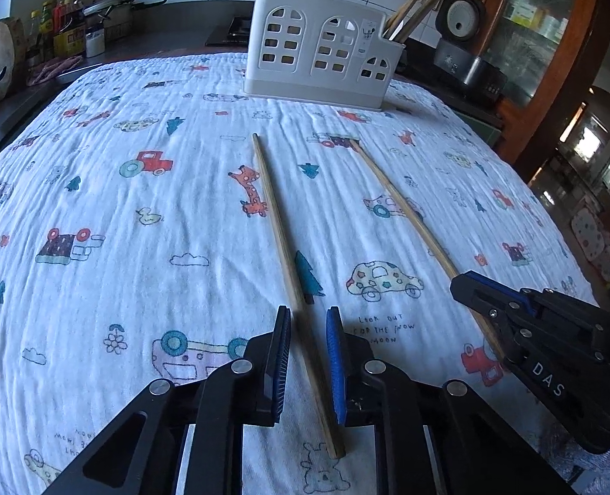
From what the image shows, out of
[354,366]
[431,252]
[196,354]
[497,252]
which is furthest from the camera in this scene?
[497,252]

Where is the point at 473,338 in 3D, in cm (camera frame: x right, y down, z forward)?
(10.7, 5.8, 14.0)

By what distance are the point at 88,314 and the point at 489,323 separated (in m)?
0.246

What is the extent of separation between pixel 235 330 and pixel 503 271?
0.216 m

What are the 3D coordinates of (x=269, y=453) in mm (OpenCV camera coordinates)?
(-15, 87, 88)

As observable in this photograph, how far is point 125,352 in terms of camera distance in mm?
99

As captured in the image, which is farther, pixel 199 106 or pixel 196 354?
pixel 199 106

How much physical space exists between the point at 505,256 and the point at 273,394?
237 millimetres

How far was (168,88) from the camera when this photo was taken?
0.904ft

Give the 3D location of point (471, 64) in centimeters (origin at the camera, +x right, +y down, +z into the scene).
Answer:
(62.0, -69.1, 68.8)

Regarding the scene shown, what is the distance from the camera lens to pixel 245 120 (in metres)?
0.237

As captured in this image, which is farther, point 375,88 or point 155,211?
point 375,88

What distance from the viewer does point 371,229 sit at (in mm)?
177

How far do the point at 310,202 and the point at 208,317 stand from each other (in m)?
0.103

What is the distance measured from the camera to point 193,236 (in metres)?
0.147

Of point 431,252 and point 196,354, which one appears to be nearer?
point 196,354

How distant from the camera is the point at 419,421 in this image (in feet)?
0.173

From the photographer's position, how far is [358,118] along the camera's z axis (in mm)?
296

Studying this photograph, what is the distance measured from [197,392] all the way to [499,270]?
23.2 cm

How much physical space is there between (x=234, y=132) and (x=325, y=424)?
230 millimetres

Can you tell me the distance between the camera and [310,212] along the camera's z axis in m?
0.177

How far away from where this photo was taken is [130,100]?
24.5 cm

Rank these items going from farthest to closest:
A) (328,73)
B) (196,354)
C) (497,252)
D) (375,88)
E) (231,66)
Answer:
(231,66), (375,88), (328,73), (497,252), (196,354)
